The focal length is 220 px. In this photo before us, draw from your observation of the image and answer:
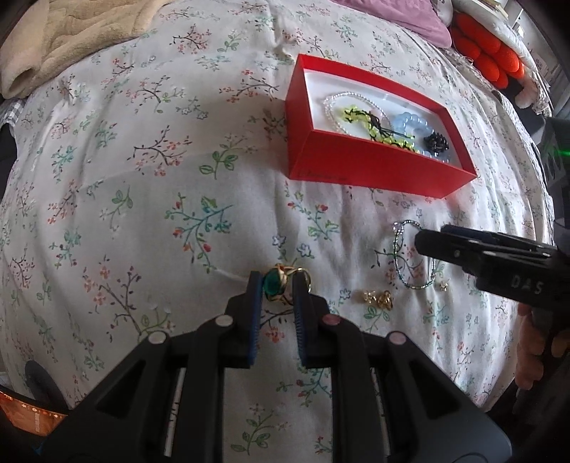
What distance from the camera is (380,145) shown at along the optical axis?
12.0cm

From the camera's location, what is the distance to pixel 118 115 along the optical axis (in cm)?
16.4

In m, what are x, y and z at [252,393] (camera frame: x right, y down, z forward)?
(-0.015, 0.108, 0.109)

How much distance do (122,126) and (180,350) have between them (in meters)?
0.204

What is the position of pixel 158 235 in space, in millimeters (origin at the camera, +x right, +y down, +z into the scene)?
(-80, 7, 135)

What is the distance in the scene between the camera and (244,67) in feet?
0.631

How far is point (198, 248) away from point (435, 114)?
10.70 inches

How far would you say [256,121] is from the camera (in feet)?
0.559

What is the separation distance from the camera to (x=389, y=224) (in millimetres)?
165

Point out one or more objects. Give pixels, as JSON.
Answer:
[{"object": "green ring", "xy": [274, 284]}]

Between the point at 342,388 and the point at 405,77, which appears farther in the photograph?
the point at 405,77

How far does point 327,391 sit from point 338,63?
251mm

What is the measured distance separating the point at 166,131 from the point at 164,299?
5.32 inches

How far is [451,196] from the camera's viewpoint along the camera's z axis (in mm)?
191

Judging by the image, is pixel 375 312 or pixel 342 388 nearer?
pixel 342 388

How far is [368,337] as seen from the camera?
0.073 metres

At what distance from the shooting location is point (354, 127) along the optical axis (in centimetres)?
14.9

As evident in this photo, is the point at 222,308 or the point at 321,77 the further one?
the point at 321,77
